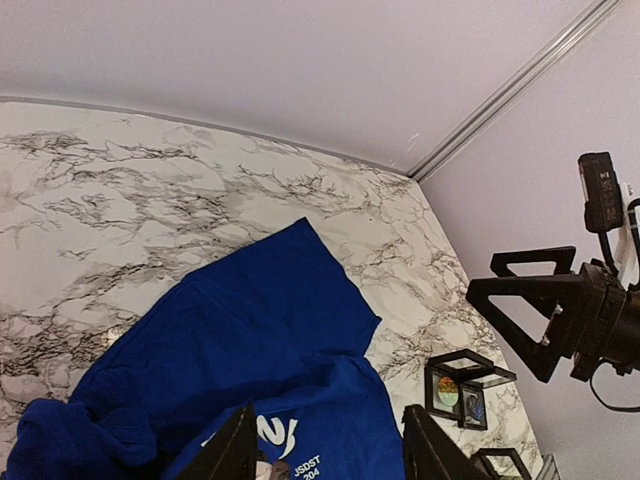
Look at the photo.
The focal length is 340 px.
[INFO] lens-to-surface at (527, 144) distance: 60.5 centimetres.
[INFO] lens-to-shirt at (251, 331) distance: 31.1 centimetres.
[INFO] lens-to-surface at (470, 95) distance: 61.4 centimetres.
[INFO] lens-to-surface at (107, 327) distance: 23.6 centimetres.
[INFO] lens-to-surface at (461, 163) distance: 72.8 centimetres.
[INFO] lens-to-surface at (481, 256) distance: 69.2 centimetres.
